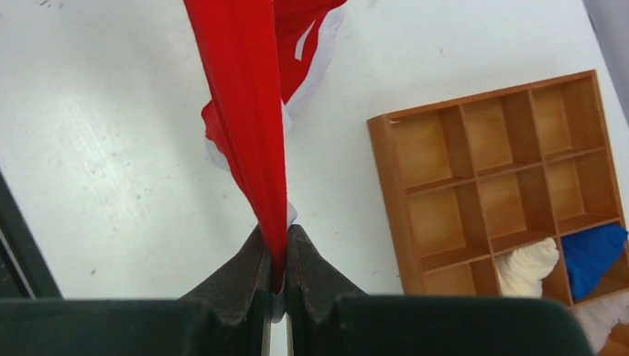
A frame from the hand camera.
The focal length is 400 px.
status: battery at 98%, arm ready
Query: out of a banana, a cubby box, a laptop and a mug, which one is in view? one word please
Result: box
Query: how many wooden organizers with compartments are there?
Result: just one
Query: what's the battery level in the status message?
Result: the battery is at 98%.
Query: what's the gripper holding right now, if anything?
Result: a red and white cloth
Query: closer one? the surface at x=537, y=40 / the surface at x=234, y=48
Result: When the surface at x=537, y=40 and the surface at x=234, y=48 are compared by distance to the camera, the closer is the surface at x=234, y=48.
